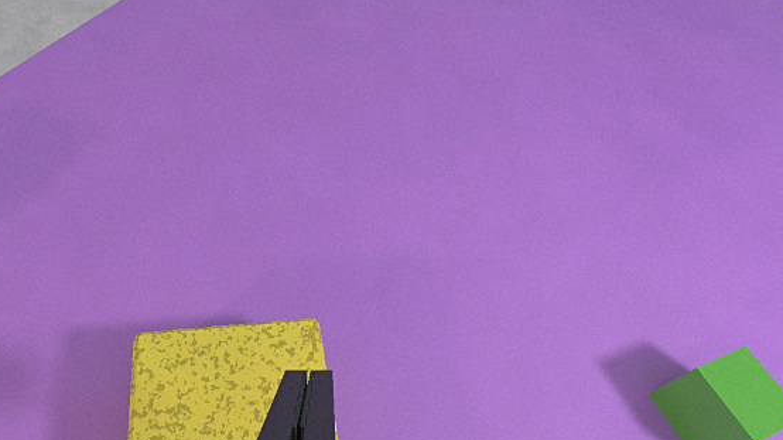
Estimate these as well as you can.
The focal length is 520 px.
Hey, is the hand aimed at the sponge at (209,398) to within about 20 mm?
No
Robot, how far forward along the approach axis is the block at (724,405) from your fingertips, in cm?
8.4 cm
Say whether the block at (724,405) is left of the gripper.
No
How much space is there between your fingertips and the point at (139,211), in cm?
17.6 cm
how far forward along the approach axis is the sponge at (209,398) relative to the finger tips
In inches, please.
2.0 in
